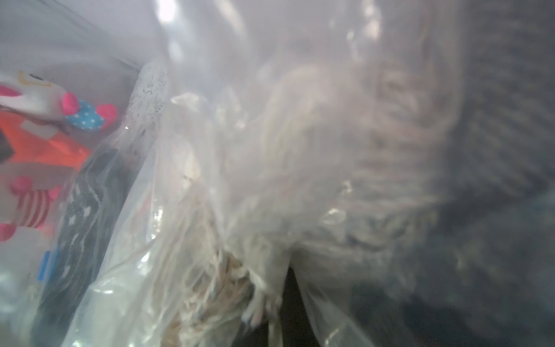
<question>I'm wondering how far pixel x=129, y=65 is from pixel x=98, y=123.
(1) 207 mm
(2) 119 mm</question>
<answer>1</answer>
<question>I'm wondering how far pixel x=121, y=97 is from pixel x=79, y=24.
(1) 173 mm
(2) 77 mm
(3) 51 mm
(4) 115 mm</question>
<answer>1</answer>
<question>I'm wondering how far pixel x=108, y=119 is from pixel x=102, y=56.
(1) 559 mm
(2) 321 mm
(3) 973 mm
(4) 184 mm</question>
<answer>4</answer>
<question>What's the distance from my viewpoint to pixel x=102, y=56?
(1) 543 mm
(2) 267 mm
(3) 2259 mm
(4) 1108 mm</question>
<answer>1</answer>
